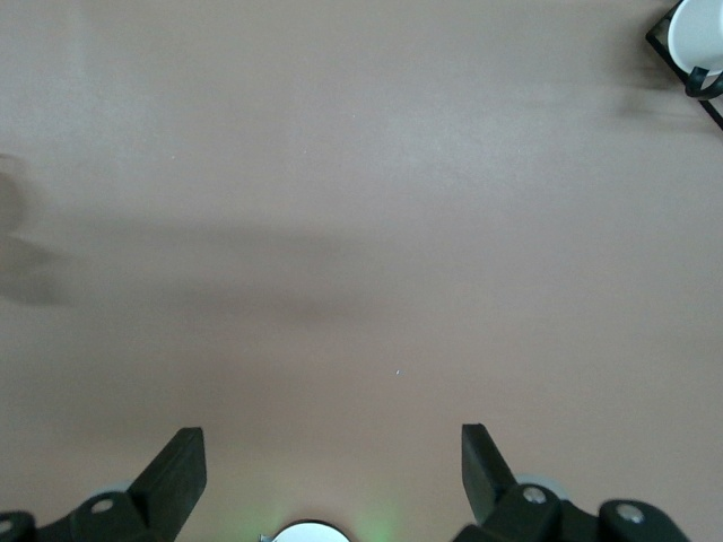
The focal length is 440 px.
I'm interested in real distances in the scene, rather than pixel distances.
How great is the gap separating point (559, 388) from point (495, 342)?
0.418 ft

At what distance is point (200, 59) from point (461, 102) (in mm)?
354

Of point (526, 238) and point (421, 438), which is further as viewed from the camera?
point (421, 438)

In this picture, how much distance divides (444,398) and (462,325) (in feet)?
0.40

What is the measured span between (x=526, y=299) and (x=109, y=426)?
2.286 feet

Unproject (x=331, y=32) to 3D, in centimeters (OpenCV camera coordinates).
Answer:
(-4.3, -31.4, 56.7)

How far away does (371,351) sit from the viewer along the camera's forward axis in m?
0.67

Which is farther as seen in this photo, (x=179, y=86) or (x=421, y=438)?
(x=421, y=438)

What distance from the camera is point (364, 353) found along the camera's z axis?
26.25 inches

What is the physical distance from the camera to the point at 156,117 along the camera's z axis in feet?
1.97

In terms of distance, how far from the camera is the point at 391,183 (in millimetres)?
608

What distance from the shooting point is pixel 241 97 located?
59.0 cm

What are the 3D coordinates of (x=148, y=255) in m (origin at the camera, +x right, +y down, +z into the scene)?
(-0.320, -0.025, 0.646)

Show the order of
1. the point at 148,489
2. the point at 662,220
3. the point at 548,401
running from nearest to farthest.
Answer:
the point at 148,489 < the point at 662,220 < the point at 548,401

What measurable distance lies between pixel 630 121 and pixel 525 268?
0.777 ft

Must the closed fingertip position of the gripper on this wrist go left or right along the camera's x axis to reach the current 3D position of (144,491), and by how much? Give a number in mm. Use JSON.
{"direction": "left", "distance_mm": 47}

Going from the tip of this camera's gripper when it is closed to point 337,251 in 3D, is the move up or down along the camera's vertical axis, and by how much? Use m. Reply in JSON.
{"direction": "up", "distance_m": 0.091}

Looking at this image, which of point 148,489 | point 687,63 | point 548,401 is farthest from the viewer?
point 548,401

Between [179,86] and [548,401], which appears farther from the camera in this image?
[548,401]

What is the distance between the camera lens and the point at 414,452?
0.70 meters

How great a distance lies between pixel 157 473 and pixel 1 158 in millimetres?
718

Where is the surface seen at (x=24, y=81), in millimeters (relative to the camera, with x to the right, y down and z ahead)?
(-468, -263, 596)

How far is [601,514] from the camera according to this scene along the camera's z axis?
0.10 metres

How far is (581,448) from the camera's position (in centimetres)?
68.8

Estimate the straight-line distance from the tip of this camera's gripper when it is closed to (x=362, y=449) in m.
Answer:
0.59

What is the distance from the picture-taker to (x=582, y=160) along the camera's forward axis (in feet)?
1.94

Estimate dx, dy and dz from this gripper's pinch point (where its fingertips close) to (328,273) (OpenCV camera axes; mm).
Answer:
(-42, -58, 477)
